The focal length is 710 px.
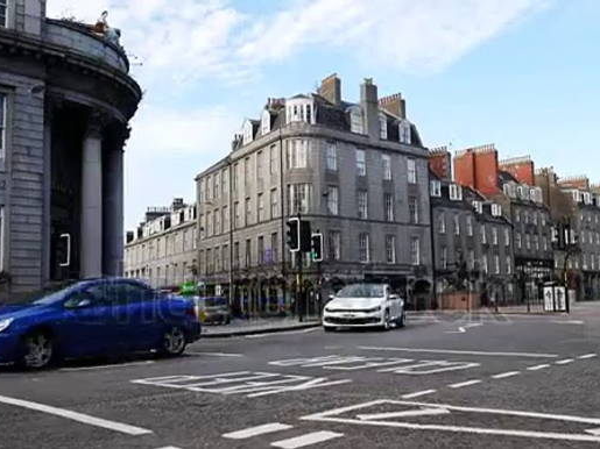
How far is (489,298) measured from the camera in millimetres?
64310

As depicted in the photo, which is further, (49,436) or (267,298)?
(267,298)

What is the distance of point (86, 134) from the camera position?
97.7 ft

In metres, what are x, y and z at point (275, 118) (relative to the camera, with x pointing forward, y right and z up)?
(58.33, -2.00, 8.72)

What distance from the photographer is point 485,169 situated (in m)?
76.4

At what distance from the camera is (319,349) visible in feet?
50.9

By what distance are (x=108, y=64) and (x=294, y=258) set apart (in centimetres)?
2619

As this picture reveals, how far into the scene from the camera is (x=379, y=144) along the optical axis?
5923cm

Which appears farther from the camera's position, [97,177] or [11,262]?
[97,177]

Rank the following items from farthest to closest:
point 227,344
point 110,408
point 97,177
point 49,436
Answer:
point 97,177
point 227,344
point 110,408
point 49,436

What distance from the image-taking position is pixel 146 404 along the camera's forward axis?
786 cm

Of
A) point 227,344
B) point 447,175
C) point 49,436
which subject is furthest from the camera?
point 447,175

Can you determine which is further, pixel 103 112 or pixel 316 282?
pixel 316 282

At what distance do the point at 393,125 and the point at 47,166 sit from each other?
39.5 metres

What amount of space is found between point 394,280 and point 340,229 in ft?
23.8

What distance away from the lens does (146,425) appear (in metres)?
6.63

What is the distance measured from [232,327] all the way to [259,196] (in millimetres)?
31549

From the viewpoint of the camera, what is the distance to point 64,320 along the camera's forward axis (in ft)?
39.2

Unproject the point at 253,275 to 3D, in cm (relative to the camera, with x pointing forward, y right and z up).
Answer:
(5778, -378, -411)

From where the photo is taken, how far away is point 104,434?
620 cm

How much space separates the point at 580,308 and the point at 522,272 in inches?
1214

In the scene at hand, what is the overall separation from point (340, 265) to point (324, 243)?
215 cm

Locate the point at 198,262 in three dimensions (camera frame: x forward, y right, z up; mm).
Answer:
(69898, -9952, -3718)
